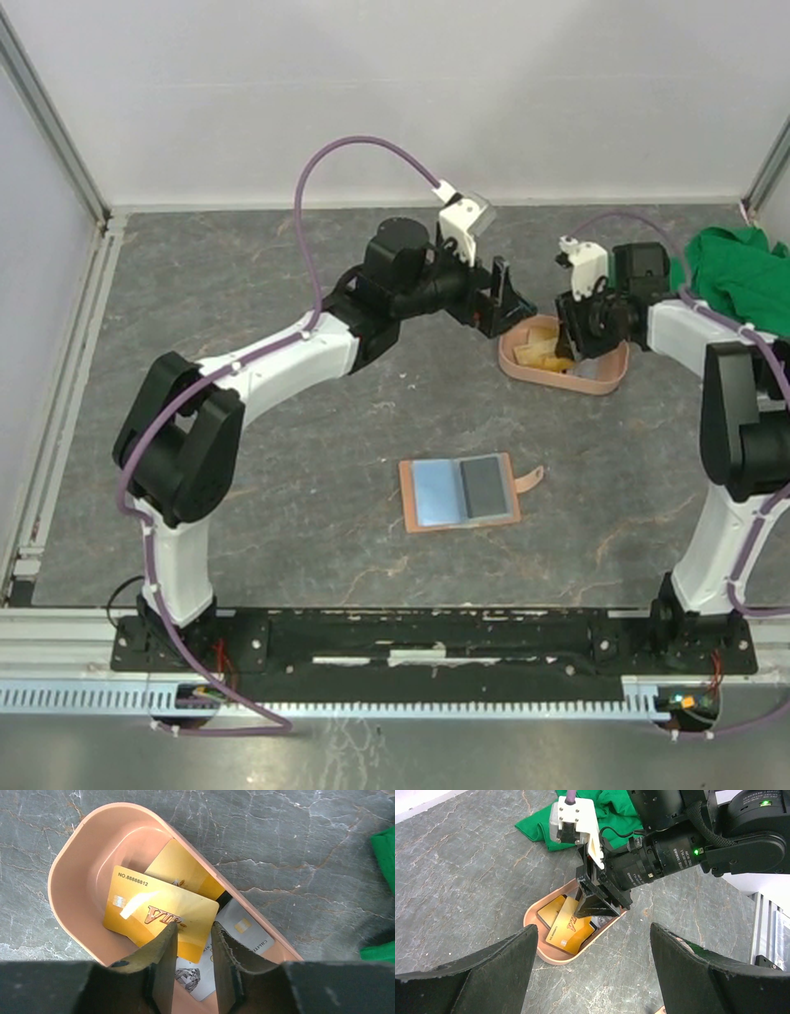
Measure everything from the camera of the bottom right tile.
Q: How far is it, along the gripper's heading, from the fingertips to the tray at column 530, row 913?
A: I'd say 10.2 centimeters.
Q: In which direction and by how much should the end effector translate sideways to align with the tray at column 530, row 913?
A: For the tray at column 530, row 913: 9.7 centimeters left.
